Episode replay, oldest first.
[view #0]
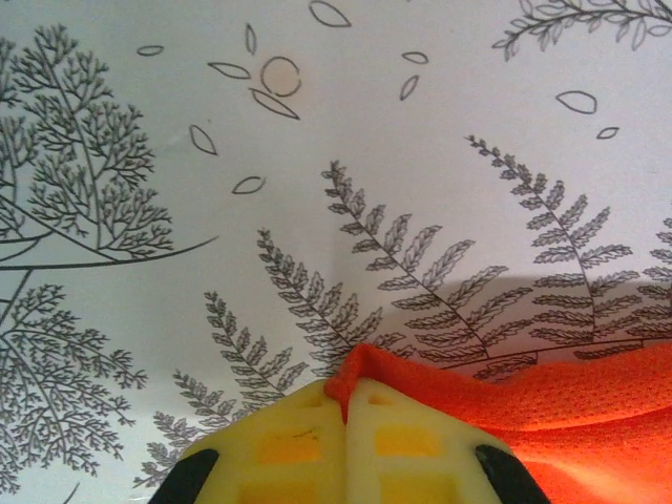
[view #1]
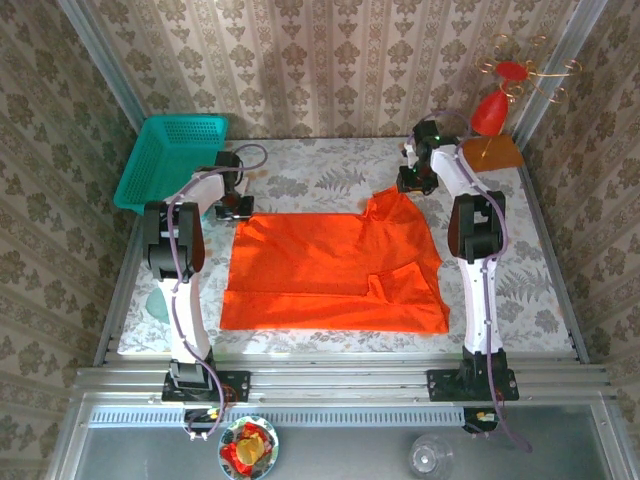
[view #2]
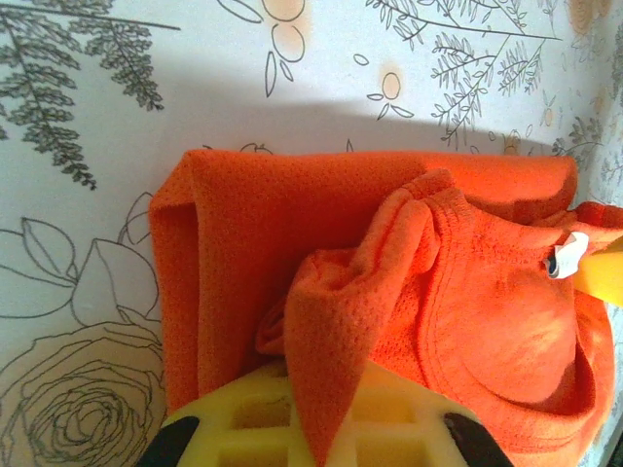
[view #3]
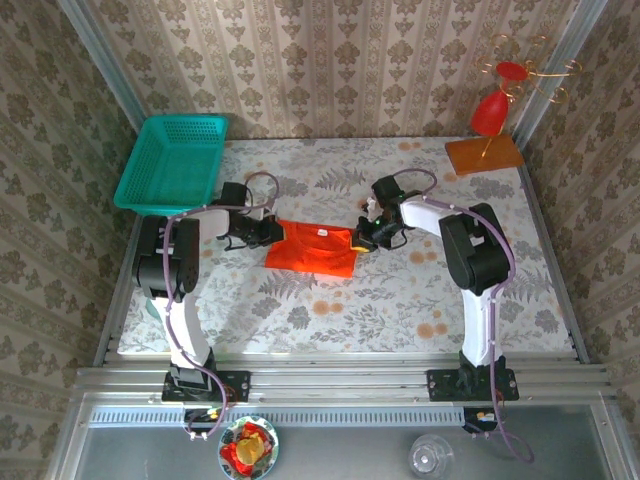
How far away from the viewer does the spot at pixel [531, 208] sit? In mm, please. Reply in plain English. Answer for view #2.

Seen from the camera, the spot at pixel [531, 208] lies at a depth of 136mm.

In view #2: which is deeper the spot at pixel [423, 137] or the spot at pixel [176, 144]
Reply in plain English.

Of the spot at pixel [423, 137] and the spot at pixel [176, 144], the camera is farther from the spot at pixel [423, 137].

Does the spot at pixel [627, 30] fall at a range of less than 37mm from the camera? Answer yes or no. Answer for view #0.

No

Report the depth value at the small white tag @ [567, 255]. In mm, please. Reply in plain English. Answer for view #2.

The camera's distance to the small white tag @ [567, 255] comes out to 130mm.

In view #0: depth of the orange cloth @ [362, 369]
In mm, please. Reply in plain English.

From where the picture was taken, the orange cloth @ [362, 369] is about 90mm away.

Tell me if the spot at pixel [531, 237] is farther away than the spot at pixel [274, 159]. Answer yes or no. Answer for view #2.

Yes

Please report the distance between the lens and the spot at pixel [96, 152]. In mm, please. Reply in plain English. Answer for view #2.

Along the camera's viewing axis, the spot at pixel [96, 152] is 67mm out.

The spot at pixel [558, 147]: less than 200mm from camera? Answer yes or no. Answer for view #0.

Yes

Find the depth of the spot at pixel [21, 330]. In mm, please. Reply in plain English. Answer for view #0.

The picture puts the spot at pixel [21, 330] at a depth of 88mm.

